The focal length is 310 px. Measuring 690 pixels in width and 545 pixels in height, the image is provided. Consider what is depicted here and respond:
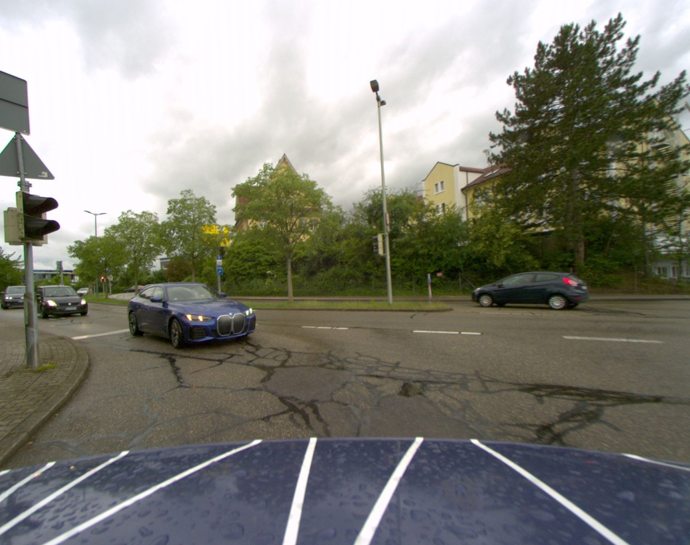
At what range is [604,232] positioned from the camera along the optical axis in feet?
74.0

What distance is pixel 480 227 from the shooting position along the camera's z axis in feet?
68.8

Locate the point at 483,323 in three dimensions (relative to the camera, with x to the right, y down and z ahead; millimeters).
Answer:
(3646, 1374, 8803)

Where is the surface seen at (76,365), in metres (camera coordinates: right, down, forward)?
(-5.09, 1.76, 5.39)

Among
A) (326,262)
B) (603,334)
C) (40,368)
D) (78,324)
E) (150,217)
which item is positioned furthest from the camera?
(326,262)

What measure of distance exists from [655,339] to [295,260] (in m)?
25.2

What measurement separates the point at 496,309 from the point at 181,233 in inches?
621

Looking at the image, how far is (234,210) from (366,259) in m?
13.0

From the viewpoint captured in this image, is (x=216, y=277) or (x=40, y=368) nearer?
(x=40, y=368)

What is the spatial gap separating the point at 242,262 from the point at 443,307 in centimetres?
2374

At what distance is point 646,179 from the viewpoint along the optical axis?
1616 centimetres

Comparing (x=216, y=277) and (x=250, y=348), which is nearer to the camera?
(x=250, y=348)

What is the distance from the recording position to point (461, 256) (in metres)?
22.1

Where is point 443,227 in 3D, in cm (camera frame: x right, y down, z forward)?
(636, -296, 2167)

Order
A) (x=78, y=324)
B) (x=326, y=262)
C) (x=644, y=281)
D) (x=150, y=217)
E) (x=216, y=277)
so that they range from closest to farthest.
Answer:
1. (x=78, y=324)
2. (x=644, y=281)
3. (x=150, y=217)
4. (x=326, y=262)
5. (x=216, y=277)

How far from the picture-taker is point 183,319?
20.8 ft

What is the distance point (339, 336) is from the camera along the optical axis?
24.8ft

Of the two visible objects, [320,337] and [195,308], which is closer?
[195,308]

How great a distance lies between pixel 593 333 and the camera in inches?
279

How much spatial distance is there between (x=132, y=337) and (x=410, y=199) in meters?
20.5

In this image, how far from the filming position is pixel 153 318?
7.15 m

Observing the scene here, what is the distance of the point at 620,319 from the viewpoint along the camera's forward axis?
9.15 m

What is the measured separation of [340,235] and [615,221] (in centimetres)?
1736
